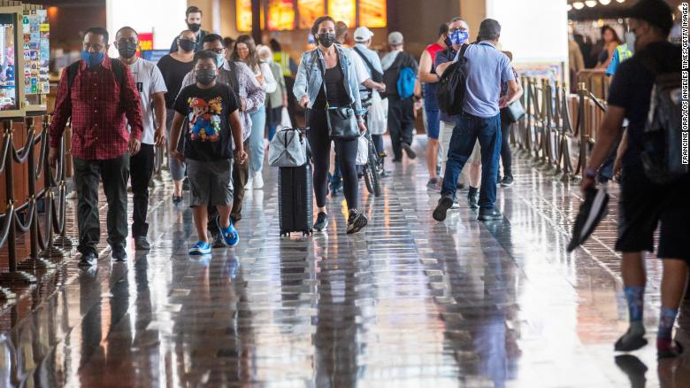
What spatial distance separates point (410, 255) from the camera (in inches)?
723

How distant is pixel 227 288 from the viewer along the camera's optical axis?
16031 millimetres

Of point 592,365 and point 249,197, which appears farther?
point 249,197

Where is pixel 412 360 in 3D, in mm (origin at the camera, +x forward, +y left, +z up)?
(11883, -334, -818)

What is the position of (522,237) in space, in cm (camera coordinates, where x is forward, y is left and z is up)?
(1983, -146, -36)

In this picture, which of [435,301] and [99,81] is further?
[99,81]

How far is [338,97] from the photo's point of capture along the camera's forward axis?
66.0ft

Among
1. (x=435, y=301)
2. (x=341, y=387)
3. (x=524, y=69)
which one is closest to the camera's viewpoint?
(x=341, y=387)

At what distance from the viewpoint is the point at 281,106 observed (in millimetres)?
38406

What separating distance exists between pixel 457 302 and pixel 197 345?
2465 mm

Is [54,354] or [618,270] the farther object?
[618,270]

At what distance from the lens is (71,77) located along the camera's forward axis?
57.6 ft

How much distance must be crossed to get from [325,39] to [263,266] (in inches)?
119

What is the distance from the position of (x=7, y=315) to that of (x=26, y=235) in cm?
726

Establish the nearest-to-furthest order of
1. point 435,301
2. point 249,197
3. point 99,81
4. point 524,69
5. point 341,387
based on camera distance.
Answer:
point 341,387 < point 435,301 < point 99,81 < point 249,197 < point 524,69

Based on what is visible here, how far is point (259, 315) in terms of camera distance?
46.5ft

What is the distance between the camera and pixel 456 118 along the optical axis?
21.8 metres

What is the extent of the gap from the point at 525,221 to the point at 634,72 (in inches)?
398

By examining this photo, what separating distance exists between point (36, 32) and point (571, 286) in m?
9.29

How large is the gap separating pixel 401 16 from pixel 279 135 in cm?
3961

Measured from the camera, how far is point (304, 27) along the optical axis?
59031 mm

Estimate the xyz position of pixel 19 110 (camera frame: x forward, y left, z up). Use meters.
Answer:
(21.22, 2.86, 0.74)

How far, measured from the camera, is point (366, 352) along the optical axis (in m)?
12.2
